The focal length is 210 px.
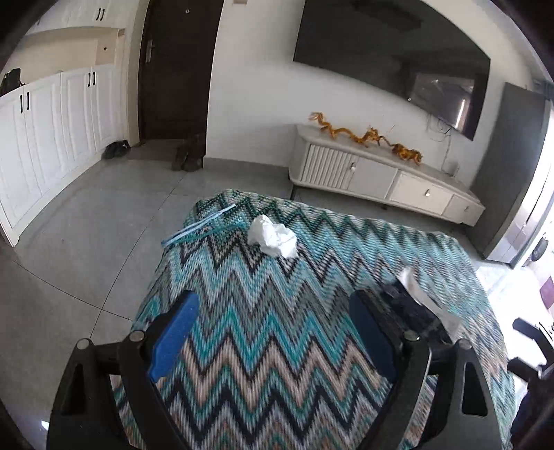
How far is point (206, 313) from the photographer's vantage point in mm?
193

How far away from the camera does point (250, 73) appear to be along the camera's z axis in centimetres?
101.1

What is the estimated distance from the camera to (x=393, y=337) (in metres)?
0.072

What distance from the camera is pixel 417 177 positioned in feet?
3.716

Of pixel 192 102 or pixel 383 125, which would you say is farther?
pixel 192 102

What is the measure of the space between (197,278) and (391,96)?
4.967ft

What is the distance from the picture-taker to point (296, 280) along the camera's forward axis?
247mm

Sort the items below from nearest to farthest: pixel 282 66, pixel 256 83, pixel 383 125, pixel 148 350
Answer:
pixel 148 350
pixel 282 66
pixel 256 83
pixel 383 125

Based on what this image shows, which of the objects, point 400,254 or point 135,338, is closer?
point 135,338

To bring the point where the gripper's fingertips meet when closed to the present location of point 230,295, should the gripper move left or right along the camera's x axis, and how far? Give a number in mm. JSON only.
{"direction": "left", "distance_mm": 46}

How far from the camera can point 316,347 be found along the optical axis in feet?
0.611

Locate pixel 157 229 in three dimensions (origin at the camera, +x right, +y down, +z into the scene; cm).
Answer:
(-57.0, -2.0, 93.3)

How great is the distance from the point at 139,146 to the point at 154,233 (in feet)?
4.682

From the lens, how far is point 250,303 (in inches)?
8.38

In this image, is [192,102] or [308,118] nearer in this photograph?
[308,118]

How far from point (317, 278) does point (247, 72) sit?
128.9 cm

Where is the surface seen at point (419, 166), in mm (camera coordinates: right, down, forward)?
(1037, -480, 1207)

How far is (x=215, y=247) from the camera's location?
10.21 inches

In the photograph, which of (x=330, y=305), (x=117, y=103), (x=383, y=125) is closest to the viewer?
(x=330, y=305)

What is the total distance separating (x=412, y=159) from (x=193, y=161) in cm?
156.8

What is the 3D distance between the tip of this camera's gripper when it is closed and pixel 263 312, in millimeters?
90

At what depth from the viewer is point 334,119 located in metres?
1.168

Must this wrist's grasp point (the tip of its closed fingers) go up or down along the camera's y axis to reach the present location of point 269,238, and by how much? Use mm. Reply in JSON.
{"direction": "up", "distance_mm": 29}

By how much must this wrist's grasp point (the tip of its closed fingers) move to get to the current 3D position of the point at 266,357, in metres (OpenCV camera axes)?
(-0.006, 0.079, 0.041)

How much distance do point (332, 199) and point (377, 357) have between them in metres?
1.376

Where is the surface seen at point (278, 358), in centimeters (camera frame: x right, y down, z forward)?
(0.4, 11.5, 17.2)

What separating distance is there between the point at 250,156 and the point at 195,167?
1.321 feet
